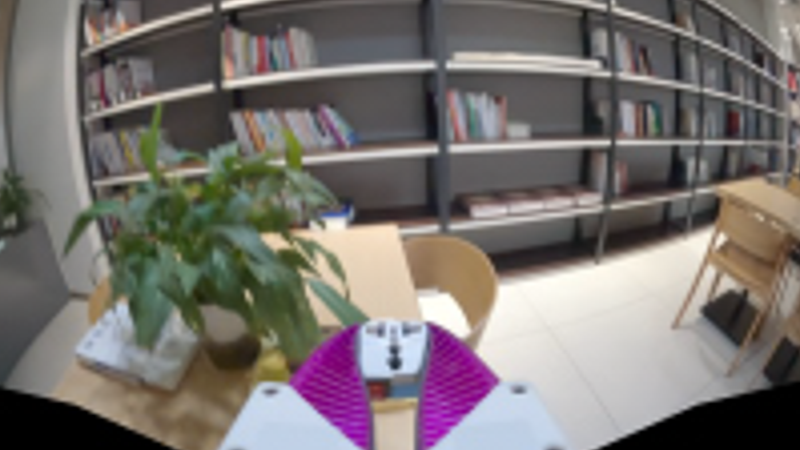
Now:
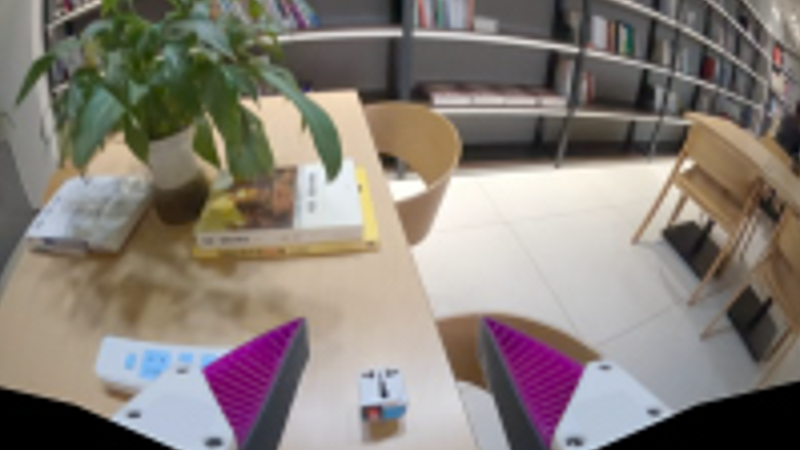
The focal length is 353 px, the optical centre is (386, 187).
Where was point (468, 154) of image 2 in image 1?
[510, 263]
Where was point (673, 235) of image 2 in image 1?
[712, 309]
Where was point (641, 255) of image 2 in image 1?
[681, 338]
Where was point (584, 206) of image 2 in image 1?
[625, 300]
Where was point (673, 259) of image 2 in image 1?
[713, 335]
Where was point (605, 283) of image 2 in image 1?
[646, 373]
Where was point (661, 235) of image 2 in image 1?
[700, 312]
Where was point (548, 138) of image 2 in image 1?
[587, 235]
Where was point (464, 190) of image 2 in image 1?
[507, 300]
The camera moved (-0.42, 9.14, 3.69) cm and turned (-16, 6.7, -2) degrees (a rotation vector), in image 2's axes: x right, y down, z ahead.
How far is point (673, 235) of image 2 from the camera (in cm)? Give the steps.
Same point in image 1: (712, 309)
Lens distortion: too large to triangulate
Estimated depth ≈ 147.7 cm
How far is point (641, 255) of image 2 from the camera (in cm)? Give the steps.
Same point in image 1: (681, 338)
Lens distortion: too large to triangulate
Estimated depth ≈ 143.4 cm
